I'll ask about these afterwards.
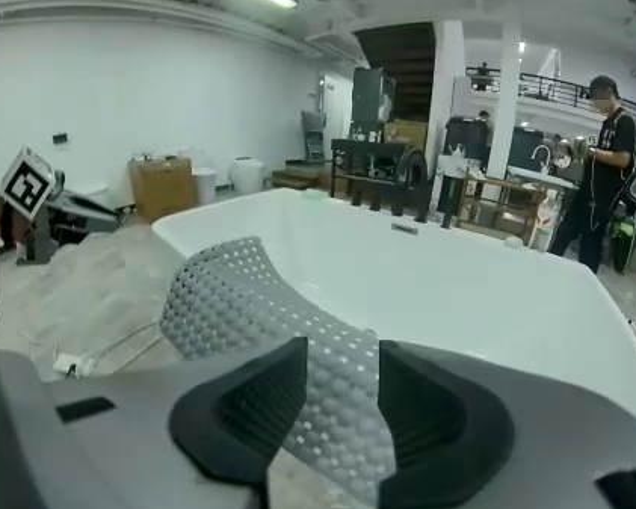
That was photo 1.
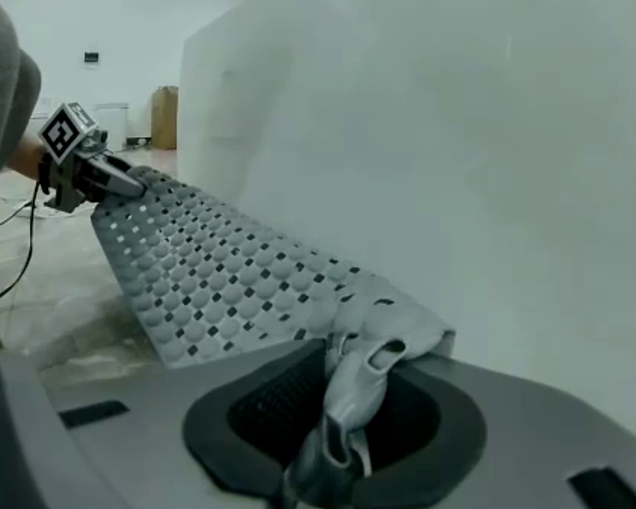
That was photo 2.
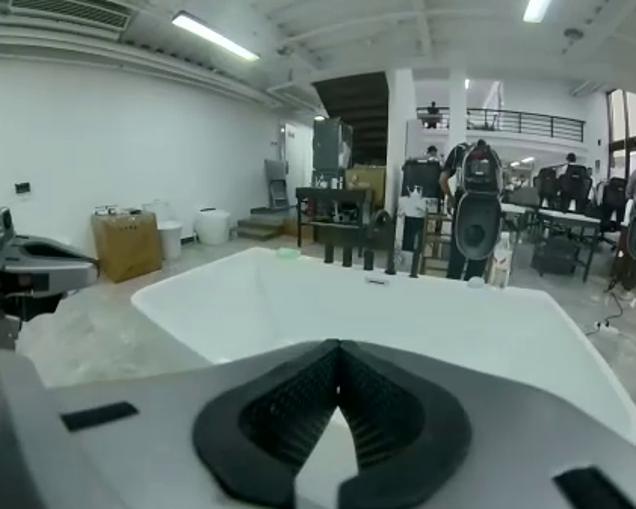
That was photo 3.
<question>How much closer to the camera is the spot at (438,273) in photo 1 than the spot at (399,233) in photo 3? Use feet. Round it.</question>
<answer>6 ft.</answer>
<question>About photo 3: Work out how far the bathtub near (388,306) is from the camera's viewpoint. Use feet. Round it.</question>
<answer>About 3 ft.</answer>
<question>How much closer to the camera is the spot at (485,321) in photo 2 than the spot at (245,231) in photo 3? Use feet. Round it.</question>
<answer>11 ft.</answer>
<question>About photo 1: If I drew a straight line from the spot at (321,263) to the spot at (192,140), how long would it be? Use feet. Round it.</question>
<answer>About 10 ft.</answer>
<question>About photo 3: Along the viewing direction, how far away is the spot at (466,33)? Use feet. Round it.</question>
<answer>About 5 ft.</answer>
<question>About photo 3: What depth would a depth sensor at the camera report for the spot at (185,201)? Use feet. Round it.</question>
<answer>About 11 ft.</answer>
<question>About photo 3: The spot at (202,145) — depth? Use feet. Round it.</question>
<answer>About 11 ft.</answer>
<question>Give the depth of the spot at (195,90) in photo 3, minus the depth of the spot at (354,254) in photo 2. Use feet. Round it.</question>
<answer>8 ft.</answer>
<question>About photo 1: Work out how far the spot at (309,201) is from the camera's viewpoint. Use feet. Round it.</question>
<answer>About 4 ft.</answer>
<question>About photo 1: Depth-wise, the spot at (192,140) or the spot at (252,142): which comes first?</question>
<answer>The spot at (192,140).</answer>
